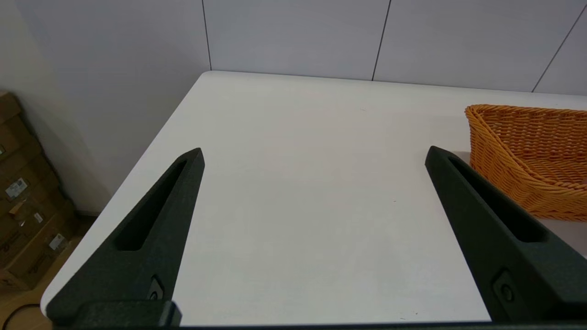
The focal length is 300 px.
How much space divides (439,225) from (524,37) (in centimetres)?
54.7

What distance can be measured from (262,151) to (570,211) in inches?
16.68

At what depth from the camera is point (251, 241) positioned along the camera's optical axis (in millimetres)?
342

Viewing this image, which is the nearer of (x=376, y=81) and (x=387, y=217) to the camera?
(x=387, y=217)

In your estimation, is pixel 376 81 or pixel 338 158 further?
pixel 376 81

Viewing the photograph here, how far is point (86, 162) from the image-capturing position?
852 mm

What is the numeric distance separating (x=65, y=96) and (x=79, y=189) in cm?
35.1

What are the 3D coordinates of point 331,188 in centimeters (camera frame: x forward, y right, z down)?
(42.0, 4.8, 2.8)

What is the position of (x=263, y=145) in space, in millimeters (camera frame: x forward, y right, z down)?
(480, -55, -38)

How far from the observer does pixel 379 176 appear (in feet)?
1.48

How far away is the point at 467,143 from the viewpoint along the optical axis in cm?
54.1

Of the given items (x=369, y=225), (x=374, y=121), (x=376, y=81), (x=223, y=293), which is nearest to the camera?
(x=223, y=293)

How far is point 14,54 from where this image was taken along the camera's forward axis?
2.121 feet

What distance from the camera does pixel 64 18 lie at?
595 millimetres

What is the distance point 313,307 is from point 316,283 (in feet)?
0.08

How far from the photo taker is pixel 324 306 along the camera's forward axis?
29.2cm

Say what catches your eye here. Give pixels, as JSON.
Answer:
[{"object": "basket", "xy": [528, 156]}]

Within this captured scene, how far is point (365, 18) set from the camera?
613 mm
